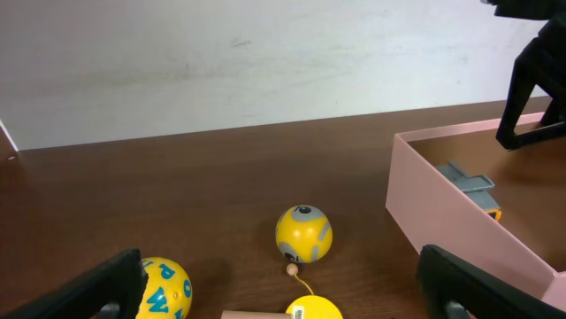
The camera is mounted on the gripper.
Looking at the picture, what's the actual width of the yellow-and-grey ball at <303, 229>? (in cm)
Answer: 5.4
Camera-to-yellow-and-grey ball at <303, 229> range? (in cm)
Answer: 26.8
